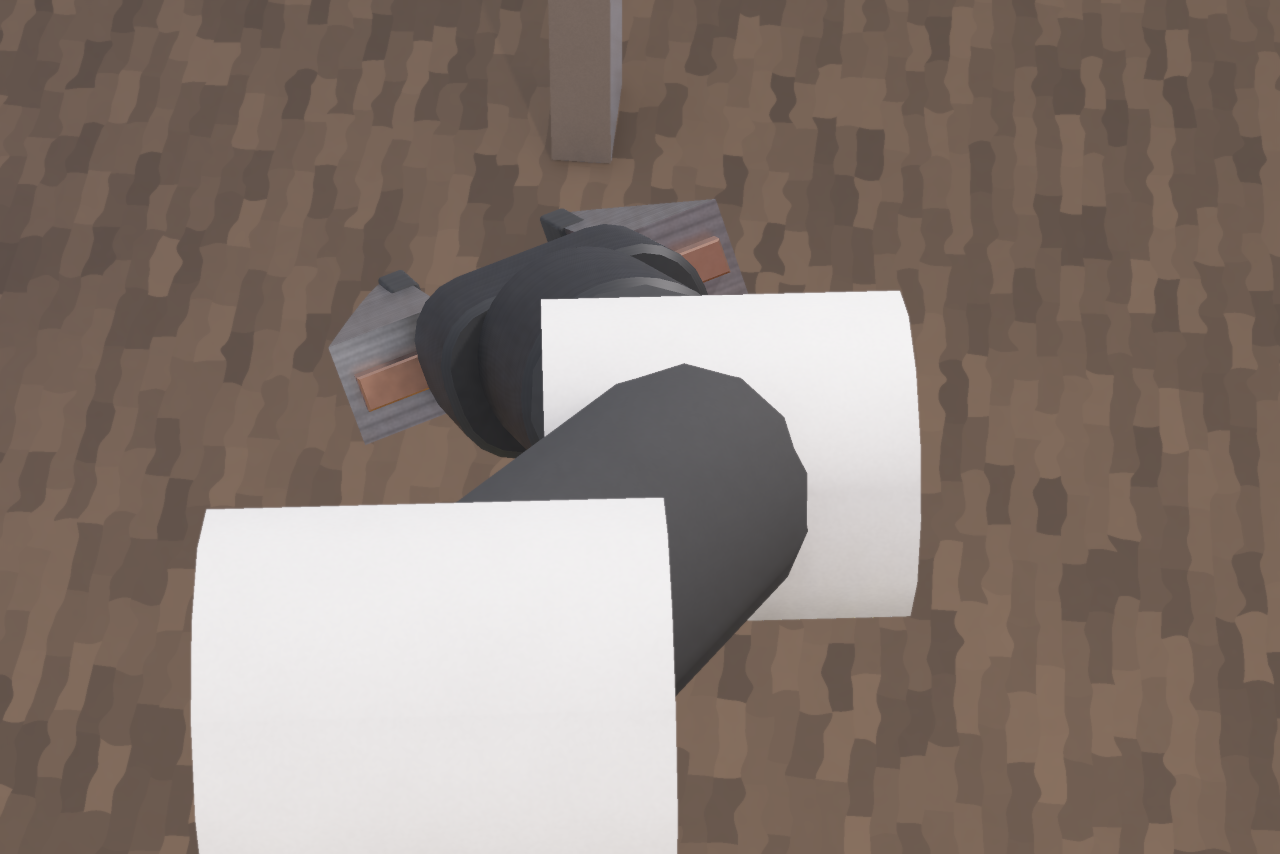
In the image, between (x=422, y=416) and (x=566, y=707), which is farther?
(x=422, y=416)

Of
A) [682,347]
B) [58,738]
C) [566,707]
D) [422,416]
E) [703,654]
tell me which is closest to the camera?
[566,707]

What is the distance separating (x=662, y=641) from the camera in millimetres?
405

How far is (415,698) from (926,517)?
1.864 metres

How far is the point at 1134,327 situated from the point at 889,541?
6.215ft

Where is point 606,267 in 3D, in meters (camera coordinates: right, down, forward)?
(-0.007, -0.032, 0.629)

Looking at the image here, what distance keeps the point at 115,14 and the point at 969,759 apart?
1.025m

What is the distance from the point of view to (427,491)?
2.267 meters

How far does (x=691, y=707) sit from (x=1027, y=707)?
0.230 m

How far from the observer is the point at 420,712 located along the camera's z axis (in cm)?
40.2

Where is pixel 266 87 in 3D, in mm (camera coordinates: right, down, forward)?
(-308, -280, 2570)

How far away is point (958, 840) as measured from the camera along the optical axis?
2.058 m

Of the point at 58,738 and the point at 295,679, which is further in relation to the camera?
the point at 58,738

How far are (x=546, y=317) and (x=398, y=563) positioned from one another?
12.7 centimetres

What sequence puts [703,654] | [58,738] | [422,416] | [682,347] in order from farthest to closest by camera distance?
[58,738] > [422,416] > [682,347] > [703,654]

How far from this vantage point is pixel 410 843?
40.7 centimetres

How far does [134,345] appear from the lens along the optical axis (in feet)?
7.765

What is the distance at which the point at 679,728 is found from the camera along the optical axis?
2.121 metres

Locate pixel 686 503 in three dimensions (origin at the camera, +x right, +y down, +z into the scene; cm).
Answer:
(0.7, 1.2, 47.3)

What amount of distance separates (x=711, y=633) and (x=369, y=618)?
0.083 metres

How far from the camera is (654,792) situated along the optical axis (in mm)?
405

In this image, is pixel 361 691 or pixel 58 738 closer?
pixel 361 691

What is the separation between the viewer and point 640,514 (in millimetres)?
422
